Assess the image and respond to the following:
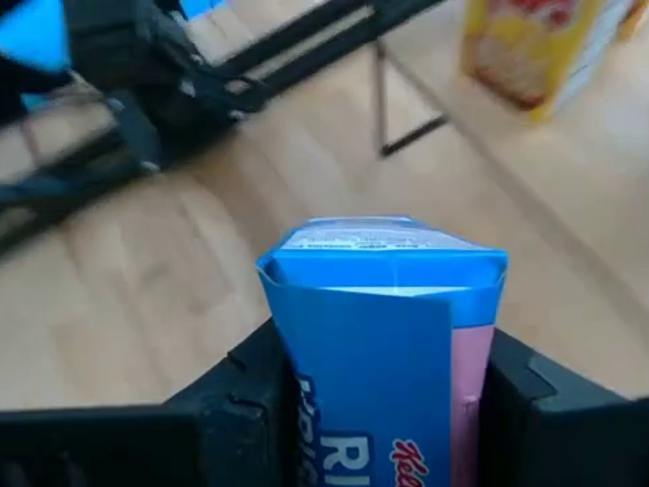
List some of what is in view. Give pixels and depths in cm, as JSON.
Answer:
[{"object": "blue cereal box", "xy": [384, 337], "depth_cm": 6.6}]

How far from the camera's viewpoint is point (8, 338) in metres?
0.433

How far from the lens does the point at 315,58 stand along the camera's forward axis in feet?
1.699

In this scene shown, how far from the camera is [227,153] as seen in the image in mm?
492

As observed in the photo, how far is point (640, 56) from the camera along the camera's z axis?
0.288 metres

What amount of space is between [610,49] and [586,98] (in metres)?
0.048

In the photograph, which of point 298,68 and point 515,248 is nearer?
point 515,248

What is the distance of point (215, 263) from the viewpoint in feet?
1.434

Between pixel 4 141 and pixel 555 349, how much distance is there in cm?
65.4

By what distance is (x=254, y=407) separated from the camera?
0.059 metres

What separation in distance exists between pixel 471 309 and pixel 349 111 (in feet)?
1.491

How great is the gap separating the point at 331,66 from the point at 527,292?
33.9 centimetres

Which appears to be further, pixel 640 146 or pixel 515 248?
pixel 515 248

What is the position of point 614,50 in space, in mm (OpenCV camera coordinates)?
(198, -132, 292)

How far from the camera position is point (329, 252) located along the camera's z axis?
0.230 feet

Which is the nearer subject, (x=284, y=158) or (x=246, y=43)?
(x=284, y=158)

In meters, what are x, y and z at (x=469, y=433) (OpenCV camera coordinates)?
(0.024, 0.031, 0.070)

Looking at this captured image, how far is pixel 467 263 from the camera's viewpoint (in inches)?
2.69
